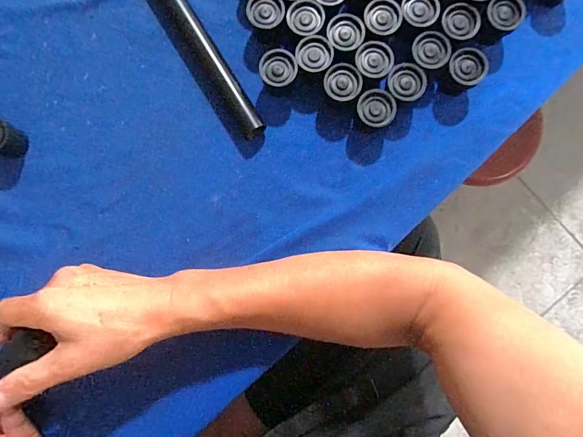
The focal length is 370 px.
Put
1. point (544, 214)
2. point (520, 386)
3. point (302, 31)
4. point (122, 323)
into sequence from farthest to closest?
point (544, 214) > point (302, 31) > point (122, 323) > point (520, 386)

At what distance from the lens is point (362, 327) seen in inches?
11.65

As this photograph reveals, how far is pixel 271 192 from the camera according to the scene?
36.7 cm

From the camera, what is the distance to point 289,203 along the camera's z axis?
366mm

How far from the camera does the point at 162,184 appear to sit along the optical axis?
37.4 cm

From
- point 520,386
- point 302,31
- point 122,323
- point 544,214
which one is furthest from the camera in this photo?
point 544,214

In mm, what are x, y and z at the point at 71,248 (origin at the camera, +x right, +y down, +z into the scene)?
(-218, 30, 364)

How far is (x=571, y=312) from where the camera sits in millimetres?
1031

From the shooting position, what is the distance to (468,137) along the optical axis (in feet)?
1.21

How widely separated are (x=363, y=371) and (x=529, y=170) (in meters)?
0.89

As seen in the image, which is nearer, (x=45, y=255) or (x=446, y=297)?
(x=446, y=297)

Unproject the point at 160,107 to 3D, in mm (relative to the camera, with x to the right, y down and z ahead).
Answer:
(-135, -114, 376)

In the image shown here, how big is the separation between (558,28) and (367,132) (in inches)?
8.64

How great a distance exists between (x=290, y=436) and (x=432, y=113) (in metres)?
0.39

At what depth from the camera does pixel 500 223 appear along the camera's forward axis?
1.04 metres

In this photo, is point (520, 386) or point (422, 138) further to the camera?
point (422, 138)

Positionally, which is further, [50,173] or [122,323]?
[50,173]

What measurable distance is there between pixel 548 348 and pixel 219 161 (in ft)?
0.99

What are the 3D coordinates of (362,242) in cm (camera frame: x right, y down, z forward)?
(6.9, 2.3, 36.1)

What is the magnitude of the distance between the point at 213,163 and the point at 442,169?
230 millimetres

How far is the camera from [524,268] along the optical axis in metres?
1.03

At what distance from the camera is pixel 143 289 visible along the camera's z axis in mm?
291

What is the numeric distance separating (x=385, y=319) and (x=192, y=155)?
0.794ft
